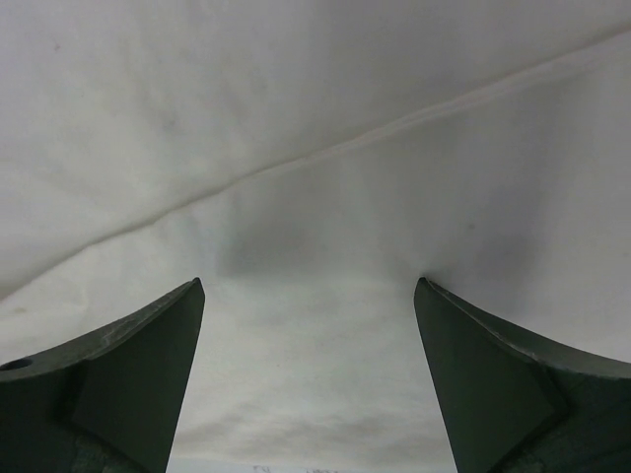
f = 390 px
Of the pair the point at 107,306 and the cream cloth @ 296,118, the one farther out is the point at 107,306.
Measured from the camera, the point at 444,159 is 128 millimeters away.
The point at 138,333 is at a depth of 95 millimeters.
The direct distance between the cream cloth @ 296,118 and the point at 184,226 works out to 71 millimeters.
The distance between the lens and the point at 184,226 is 169 millimeters.
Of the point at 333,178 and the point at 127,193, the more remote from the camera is the point at 127,193.
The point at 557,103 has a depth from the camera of 112 millimeters.
